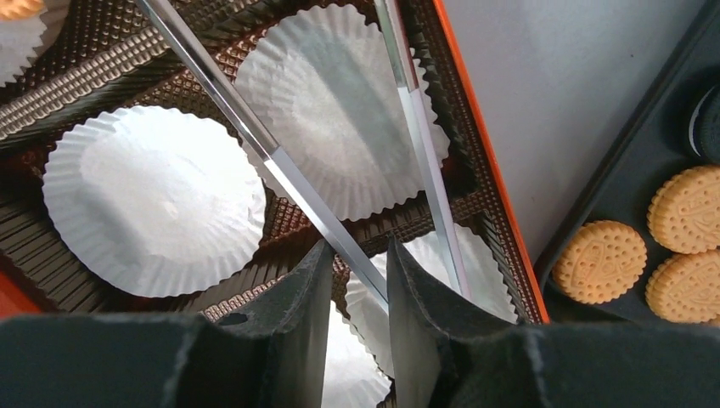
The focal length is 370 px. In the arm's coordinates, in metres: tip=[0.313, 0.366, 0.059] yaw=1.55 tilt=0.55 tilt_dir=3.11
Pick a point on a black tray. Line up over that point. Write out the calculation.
Black tray: pixel (646, 157)
Where the gripper would land: (359, 245)
Error right in the picture ≈ 0.145 m
Error up in the picture ≈ 0.027 m
Picture right, in the arm's axes = (cos(yaw), sin(yaw)) = (cos(1.55), sin(1.55)) = (0.021, 1.000)
Picture up, in the arm's axes = (-sin(yaw), cos(yaw)) = (-1.000, 0.021)
Move = error right × picture right + error up × picture up = 0.145 × (0.021, 1.000) + 0.027 × (-1.000, 0.021) = (-0.024, 0.146) m
New position = tip + move = (0.313, 0.366) + (-0.024, 0.146) = (0.289, 0.512) m
Distance to move = √((-0.024)² + 0.146²) = 0.148 m
Lined up to begin with (within 0.02 m)? 0.148 ≥ 0.02, so no
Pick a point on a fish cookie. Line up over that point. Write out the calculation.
Fish cookie: pixel (604, 258)
Where the gripper would land: (359, 245)
Error right in the picture ≈ 0.130 m
Error up in the picture ≈ -0.024 m
Picture right, in the arm's axes = (cos(yaw), sin(yaw)) = (cos(1.55), sin(1.55)) = (0.021, 1.000)
Picture up, in the arm's axes = (-sin(yaw), cos(yaw)) = (-1.000, 0.021)
Move = error right × picture right + error up × picture up = 0.130 × (0.021, 1.000) + (-0.024) × (-1.000, 0.021) = (0.027, 0.129) m
New position = tip + move = (0.313, 0.366) + (0.027, 0.129) = (0.340, 0.495) m
Distance to move = √(0.027² + 0.129²) = 0.132 m
Lined up to begin with (within 0.02 m)? 0.132 ≥ 0.02, so no
